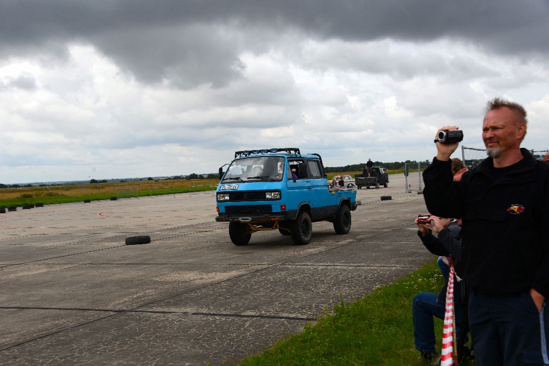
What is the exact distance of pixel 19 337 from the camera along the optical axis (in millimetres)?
6480

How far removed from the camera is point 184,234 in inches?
695

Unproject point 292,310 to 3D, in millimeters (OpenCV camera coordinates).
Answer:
(227, 1616, 7082)

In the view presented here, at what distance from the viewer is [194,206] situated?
33688mm

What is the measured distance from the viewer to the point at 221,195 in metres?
13.7

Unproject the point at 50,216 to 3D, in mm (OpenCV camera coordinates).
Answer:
(-11995, 1810, 29969)

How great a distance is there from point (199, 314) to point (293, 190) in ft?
22.3

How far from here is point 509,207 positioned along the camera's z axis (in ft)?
9.53

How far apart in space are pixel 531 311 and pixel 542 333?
128 millimetres

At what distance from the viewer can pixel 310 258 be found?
11.4 m

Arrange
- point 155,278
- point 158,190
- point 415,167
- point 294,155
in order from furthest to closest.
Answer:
1. point 158,190
2. point 415,167
3. point 294,155
4. point 155,278

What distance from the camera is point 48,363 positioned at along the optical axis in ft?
17.9

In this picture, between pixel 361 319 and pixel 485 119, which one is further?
pixel 361 319

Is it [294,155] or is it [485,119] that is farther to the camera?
[294,155]

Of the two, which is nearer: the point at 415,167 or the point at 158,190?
the point at 415,167

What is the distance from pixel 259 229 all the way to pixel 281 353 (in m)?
8.63

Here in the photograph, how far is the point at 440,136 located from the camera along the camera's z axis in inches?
118

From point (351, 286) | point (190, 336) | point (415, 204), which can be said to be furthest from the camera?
point (415, 204)

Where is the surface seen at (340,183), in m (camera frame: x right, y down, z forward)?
(1.86, 0.02, 15.87)

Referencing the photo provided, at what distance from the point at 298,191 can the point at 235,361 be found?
8713mm

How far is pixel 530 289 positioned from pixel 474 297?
1.00 ft

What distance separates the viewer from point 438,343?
17.4ft

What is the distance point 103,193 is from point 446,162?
6432 centimetres
